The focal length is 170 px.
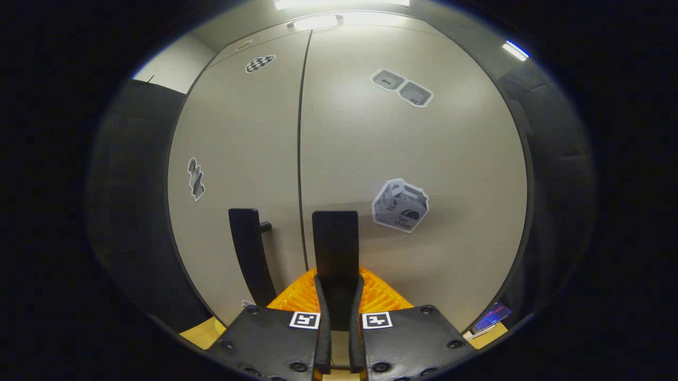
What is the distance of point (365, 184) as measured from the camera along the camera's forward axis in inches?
5.35

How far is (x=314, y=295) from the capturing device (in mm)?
88

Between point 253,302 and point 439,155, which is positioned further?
point 253,302

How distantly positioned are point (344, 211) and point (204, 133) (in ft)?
0.707

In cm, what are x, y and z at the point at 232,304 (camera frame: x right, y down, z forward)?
(-16.5, 19.0, 16.9)

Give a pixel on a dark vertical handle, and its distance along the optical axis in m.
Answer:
(335, 243), 0.108 m

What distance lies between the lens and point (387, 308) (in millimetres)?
70

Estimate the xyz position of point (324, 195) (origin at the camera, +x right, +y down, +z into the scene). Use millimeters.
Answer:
(-13, 1, 140)

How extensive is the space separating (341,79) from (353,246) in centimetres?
17.2

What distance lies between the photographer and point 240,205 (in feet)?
0.497

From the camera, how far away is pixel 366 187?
0.136 metres

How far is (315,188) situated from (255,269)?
3.59 inches

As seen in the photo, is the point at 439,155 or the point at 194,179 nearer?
the point at 439,155

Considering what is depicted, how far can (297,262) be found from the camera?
147 millimetres

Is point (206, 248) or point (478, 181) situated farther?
point (206, 248)

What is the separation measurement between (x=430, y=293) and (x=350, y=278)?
0.334 feet

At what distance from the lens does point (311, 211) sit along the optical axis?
14.2 centimetres

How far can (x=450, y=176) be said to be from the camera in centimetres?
12.6
